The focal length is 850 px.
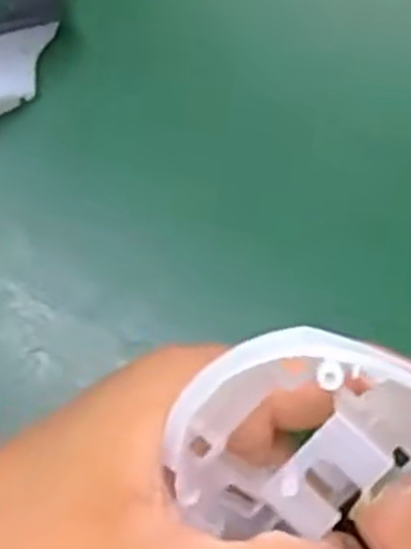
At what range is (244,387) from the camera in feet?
0.516

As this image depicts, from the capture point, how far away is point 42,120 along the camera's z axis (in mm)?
271

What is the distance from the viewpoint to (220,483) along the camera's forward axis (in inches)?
6.59

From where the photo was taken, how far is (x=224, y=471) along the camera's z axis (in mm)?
168

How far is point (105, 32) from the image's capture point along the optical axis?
0.278 metres

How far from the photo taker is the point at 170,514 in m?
0.152

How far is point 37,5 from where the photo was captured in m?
0.267

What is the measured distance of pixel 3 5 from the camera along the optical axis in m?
0.259

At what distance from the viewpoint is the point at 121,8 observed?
28.0cm

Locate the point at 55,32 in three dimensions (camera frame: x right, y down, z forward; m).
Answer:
(-0.048, -0.077, 0.272)
